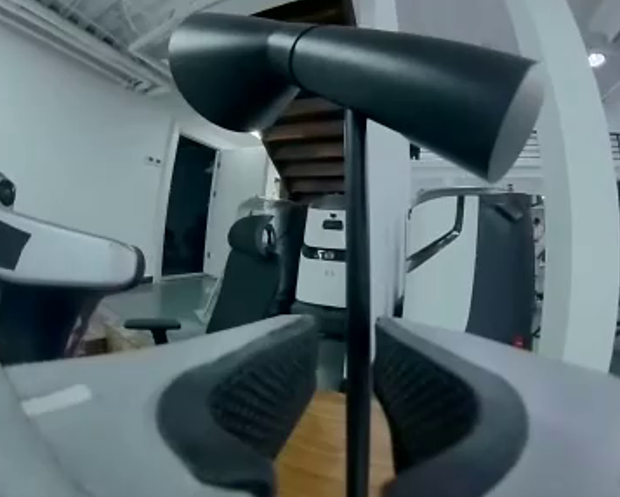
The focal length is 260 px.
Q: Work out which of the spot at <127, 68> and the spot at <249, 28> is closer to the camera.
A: the spot at <249, 28>
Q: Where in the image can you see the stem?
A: <355, 249>
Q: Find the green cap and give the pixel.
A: not in view
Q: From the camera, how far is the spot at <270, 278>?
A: approx. 91.9cm
